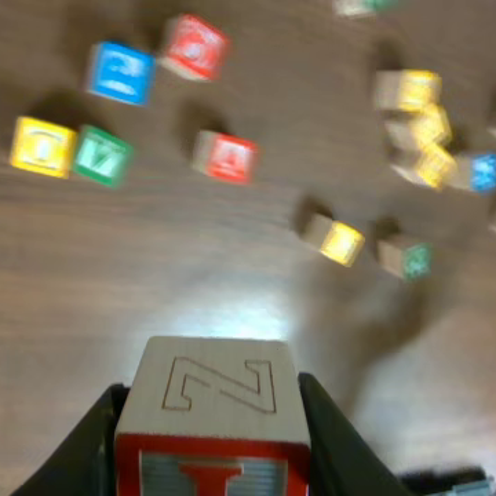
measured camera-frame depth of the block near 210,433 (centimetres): 6.9
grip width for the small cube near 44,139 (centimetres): 3.4
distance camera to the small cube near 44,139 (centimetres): 26.9
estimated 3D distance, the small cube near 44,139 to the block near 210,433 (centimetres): 24.1
